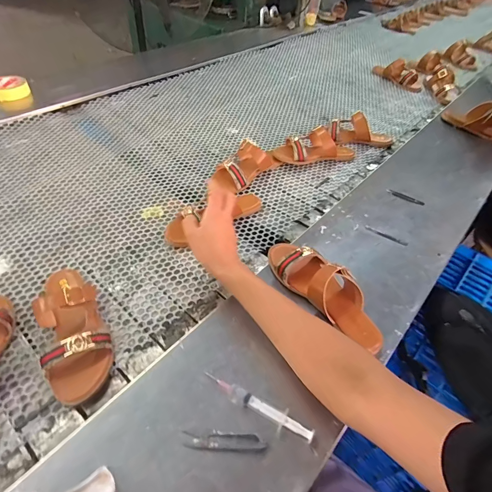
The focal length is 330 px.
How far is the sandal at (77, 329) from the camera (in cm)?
49.7
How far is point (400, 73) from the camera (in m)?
1.31
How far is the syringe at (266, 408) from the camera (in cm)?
42.8
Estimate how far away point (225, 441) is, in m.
0.40
